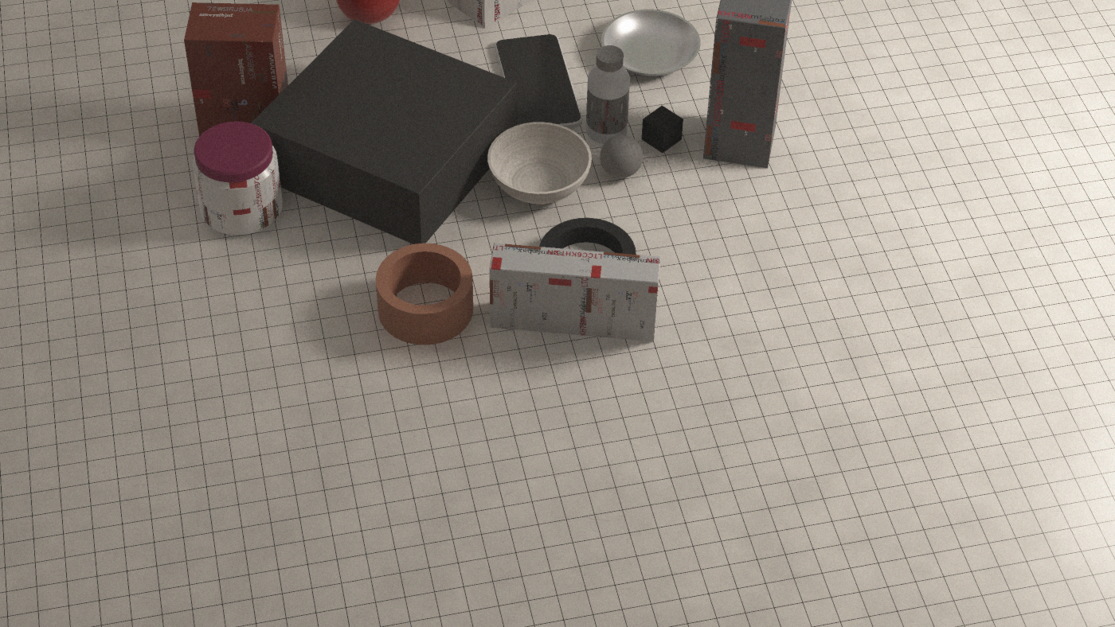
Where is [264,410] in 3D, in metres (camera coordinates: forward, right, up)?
(2.030, -0.294, -0.097)

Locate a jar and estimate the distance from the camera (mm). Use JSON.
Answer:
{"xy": [237, 178], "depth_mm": 2128}

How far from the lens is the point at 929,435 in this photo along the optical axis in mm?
2021

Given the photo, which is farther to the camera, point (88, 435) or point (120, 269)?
point (120, 269)

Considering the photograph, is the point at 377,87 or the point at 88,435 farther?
the point at 377,87

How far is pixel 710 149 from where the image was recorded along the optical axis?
7.449ft

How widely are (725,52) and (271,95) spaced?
50.0 centimetres

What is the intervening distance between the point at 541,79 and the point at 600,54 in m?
0.145

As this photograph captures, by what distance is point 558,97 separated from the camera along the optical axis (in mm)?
2337

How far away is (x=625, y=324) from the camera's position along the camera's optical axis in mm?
2083

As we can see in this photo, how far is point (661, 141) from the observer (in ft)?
7.472

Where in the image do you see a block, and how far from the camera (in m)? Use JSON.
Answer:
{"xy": [662, 129], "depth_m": 2.268}

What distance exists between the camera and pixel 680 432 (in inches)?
79.49

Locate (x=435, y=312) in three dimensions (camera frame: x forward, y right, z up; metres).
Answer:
(2.058, -0.124, 0.001)

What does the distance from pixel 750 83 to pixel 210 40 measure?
58.3 centimetres

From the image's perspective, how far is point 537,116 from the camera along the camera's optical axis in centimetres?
231.5

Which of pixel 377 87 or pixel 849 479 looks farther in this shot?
pixel 377 87

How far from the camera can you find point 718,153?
227.2 centimetres

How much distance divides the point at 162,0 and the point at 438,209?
51.9 centimetres
